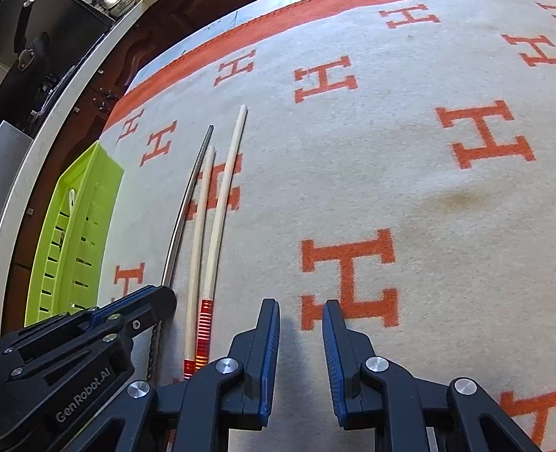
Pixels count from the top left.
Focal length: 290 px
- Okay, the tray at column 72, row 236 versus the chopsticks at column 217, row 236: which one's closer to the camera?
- The chopsticks
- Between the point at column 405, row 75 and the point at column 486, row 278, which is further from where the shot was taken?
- The point at column 405, row 75
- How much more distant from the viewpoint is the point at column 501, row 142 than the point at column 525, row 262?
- About 2.4 centimeters
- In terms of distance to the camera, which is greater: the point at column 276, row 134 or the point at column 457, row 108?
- The point at column 276, row 134
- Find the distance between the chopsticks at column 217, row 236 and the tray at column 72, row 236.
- About 15.4 centimeters
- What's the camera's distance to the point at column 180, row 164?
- About 23.4 centimeters
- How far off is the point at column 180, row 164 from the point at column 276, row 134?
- About 9.3 centimeters
